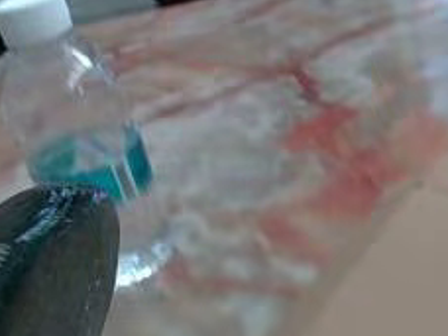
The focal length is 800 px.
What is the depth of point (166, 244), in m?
0.384
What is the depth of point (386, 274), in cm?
31.8
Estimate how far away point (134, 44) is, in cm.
76.8
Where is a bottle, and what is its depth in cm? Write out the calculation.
Location: (61, 105)
Endpoints: (28, 162), (126, 111)
Size in the image = √((126 − 28)² + (162 − 111)²) = 110 px
Physical size ≈ 4.7 cm
Distance from the camera = focal length × physical size ÷ size in the image = 800 × 4.7 ÷ 110 = 34.2 cm
